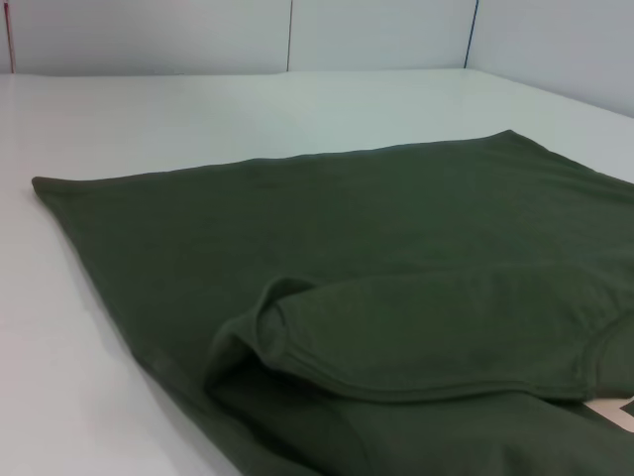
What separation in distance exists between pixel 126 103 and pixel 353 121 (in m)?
0.264

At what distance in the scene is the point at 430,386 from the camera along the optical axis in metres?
0.283

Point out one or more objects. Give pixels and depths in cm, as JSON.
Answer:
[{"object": "shirt", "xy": [396, 279], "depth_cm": 37.4}]

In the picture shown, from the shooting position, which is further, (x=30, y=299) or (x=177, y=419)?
(x=30, y=299)

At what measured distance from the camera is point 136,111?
0.681 metres

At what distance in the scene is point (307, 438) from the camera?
250 mm

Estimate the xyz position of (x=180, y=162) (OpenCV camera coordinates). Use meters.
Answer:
(-0.117, -0.072, 0.545)

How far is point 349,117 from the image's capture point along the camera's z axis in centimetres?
73.4

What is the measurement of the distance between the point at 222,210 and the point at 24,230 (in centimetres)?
13.3

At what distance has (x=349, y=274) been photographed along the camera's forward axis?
1.243ft

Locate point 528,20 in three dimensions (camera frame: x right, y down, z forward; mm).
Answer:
(363, -371, 1018)

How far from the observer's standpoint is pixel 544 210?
1.659ft

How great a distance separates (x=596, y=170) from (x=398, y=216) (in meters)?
0.281

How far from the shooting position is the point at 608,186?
0.572 m

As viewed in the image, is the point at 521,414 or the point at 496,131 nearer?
the point at 521,414

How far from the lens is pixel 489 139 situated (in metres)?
0.689

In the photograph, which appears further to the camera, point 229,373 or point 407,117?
point 407,117

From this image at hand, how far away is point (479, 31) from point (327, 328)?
947 mm
